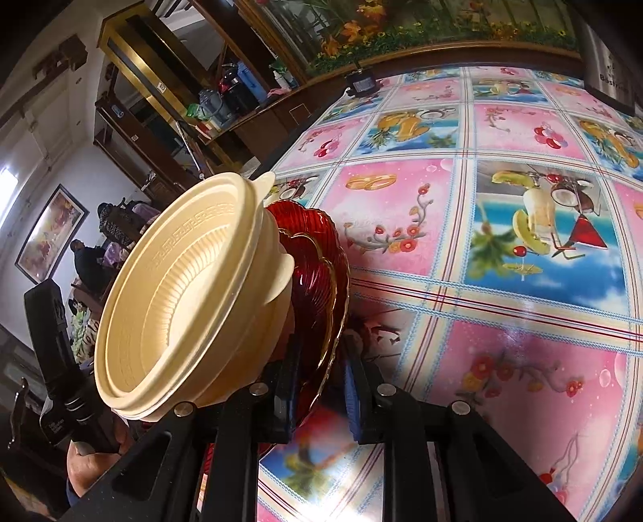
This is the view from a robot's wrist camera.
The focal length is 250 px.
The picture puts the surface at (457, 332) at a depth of 11 cm.
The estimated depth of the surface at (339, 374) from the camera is 13 cm.
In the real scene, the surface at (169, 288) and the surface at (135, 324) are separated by 4 cm, point to point.
